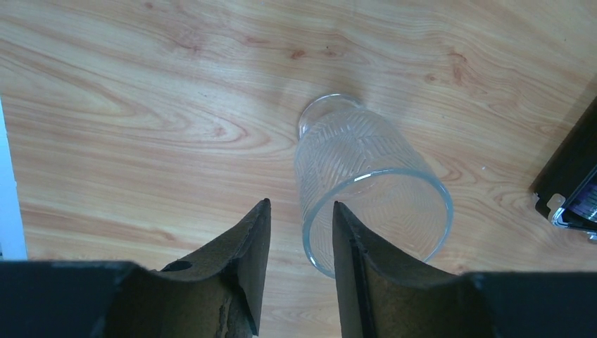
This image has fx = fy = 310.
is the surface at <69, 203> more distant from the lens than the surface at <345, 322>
yes

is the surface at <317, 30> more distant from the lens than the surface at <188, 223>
no

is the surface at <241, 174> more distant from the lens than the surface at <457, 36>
yes

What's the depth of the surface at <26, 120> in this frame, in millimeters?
205

